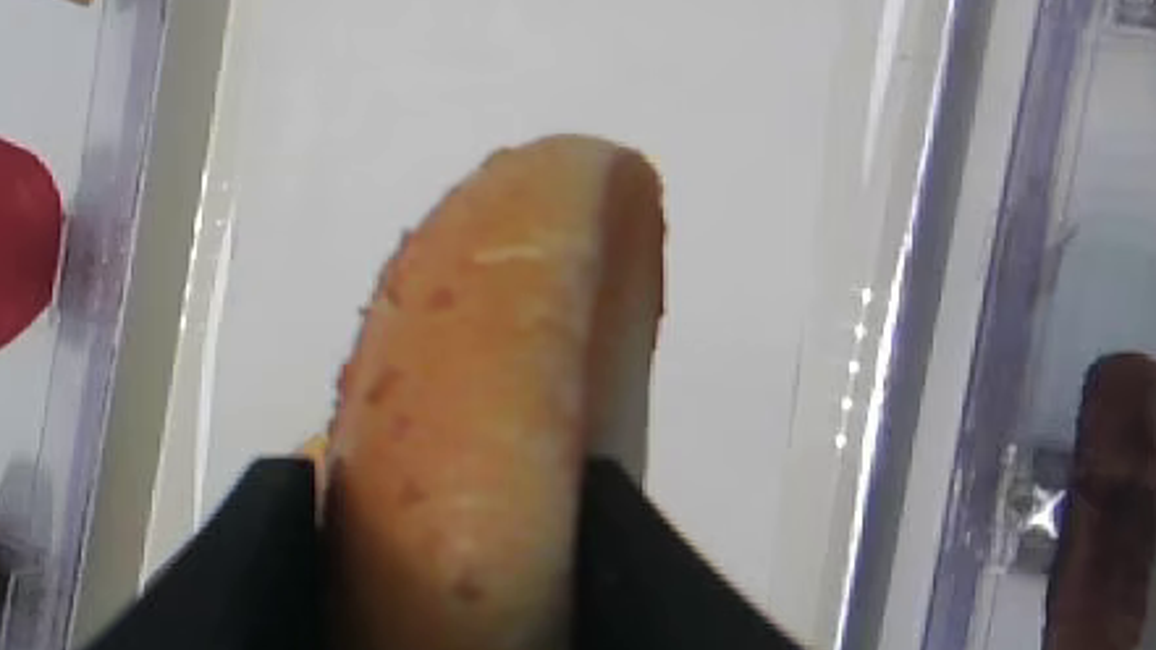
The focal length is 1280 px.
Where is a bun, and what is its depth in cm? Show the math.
Location: (509, 334)
Opposite edges: (326, 524), (573, 551)
Apparent size = √((573 − 326)² + (551 − 524)²) = 248 px
Physical size ≈ 2.2 cm
Distance = focal length × physical size / apparent size = 1280 × 2.2 / 248 = 11.4 cm
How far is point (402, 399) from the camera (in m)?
0.108
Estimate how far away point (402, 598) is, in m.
0.101
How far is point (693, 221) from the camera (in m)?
0.388
